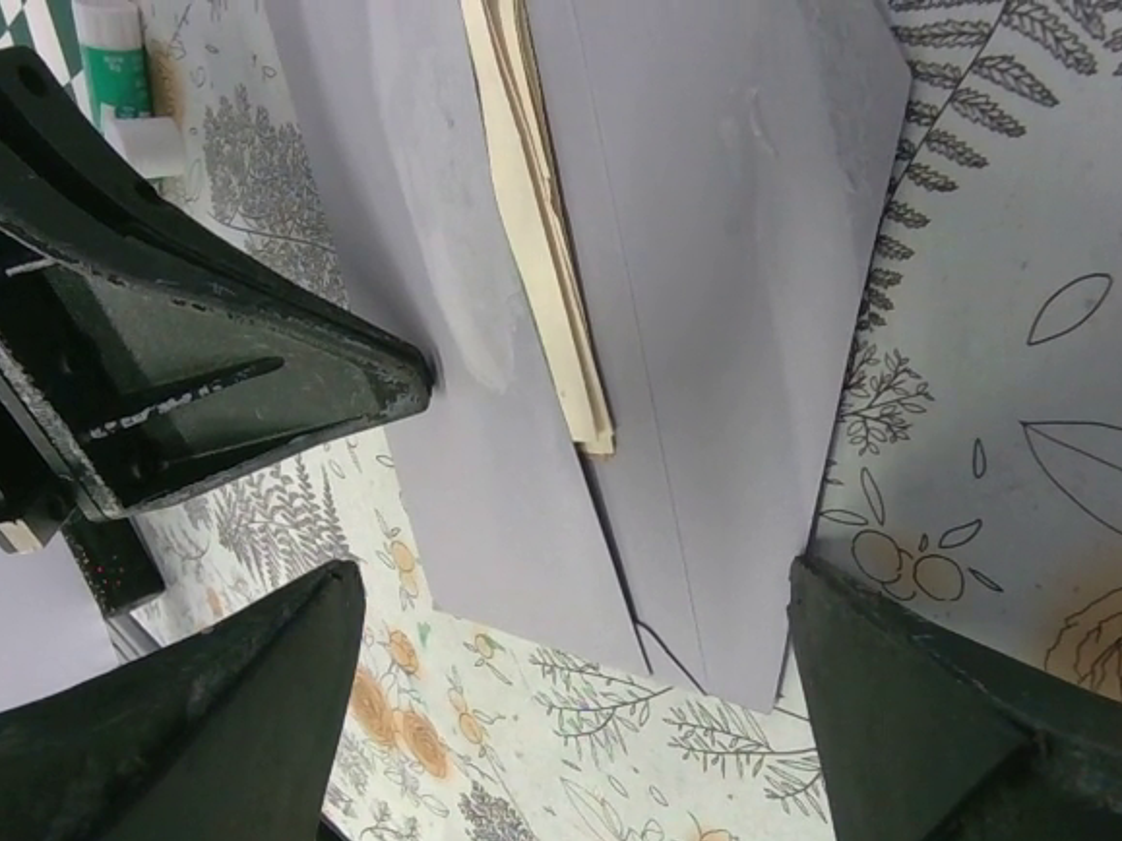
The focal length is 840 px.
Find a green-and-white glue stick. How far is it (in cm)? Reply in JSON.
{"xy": [109, 72], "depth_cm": 28.5}
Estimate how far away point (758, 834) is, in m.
0.19
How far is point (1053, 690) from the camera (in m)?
0.09
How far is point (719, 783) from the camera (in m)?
0.19
